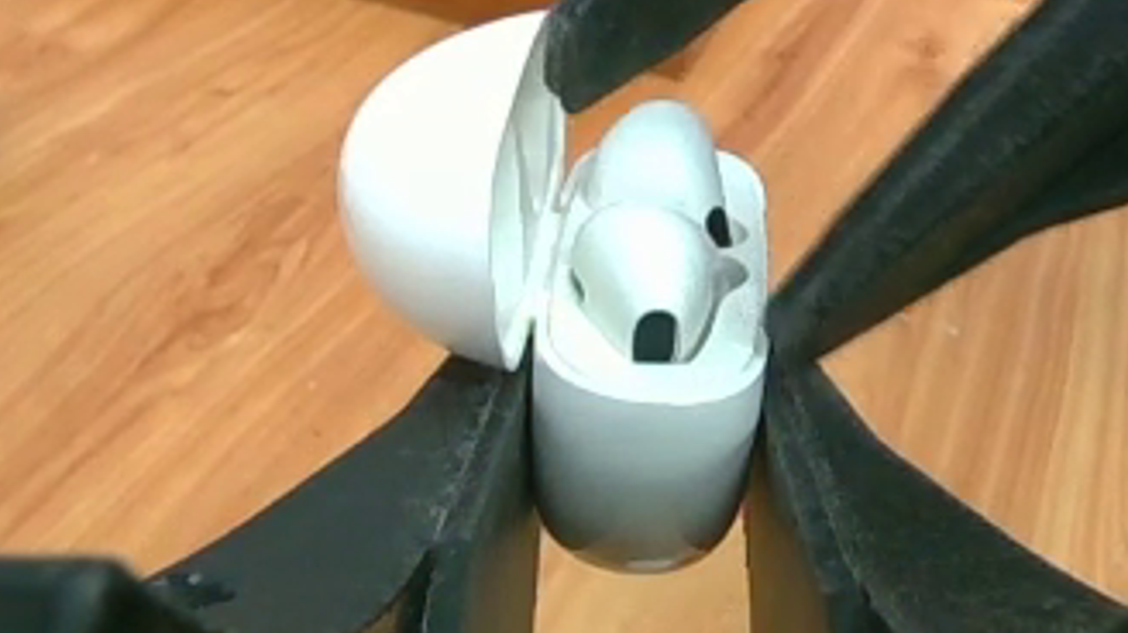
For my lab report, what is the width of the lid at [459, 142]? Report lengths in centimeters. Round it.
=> 2 centimeters
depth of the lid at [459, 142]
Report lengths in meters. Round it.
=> 0.11 meters
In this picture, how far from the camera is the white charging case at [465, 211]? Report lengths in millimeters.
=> 107 millimeters
